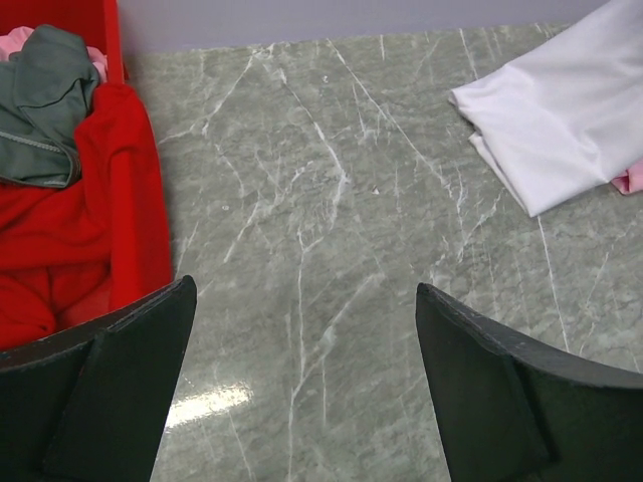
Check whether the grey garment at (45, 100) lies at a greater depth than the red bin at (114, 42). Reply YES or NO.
NO.
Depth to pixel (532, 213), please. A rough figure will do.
490 millimeters.
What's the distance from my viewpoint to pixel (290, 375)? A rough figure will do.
362 millimeters.
